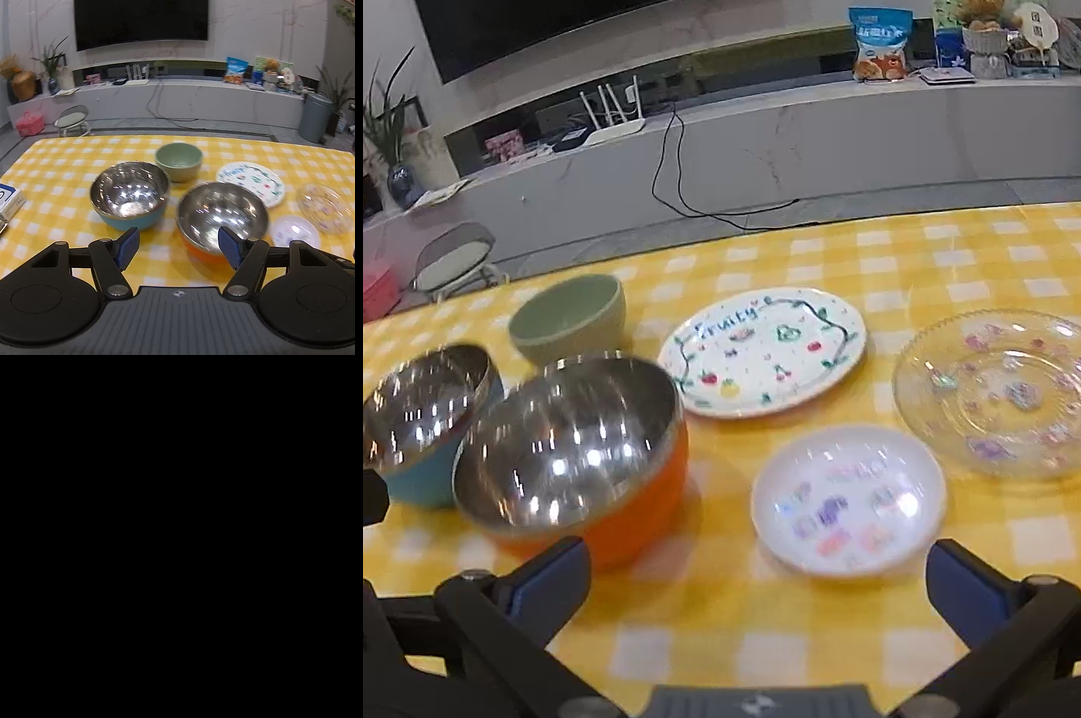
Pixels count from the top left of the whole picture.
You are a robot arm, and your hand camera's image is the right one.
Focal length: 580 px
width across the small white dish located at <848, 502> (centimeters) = 10
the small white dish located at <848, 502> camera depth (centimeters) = 29
